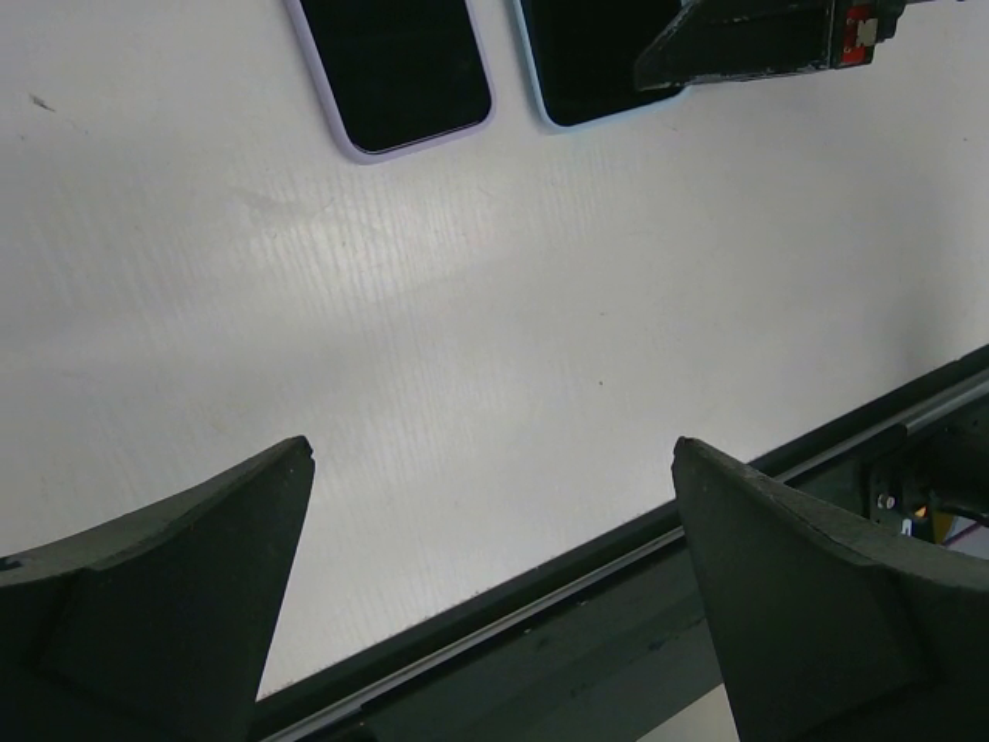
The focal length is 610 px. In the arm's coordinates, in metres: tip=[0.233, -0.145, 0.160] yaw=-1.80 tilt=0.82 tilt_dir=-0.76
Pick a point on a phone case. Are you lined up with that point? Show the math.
Phone case: at (311, 53)
Where the gripper would land, going straight down: (342, 362)
Gap right in the picture ≈ -0.009 m
Gap up in the picture ≈ 0.126 m
Picture right, in the arm's axes = (cos(yaw), sin(yaw)) = (cos(-1.80), sin(-1.80)) = (-0.227, -0.974)
Picture up, in the arm's axes = (-sin(yaw), cos(yaw)) = (0.974, -0.227)
Move = gap right × picture right + gap up × picture up = -0.009 × (-0.227, -0.974) + 0.126 × (0.974, -0.227) = (0.125, -0.020) m
New position = tip + move = (0.233, -0.145) + (0.125, -0.020) = (0.358, -0.165) m
Length of the move = √(0.125² + (-0.020)²) = 0.127 m
Lined up (within 0.02 m)? 0.127 ≥ 0.02, so no
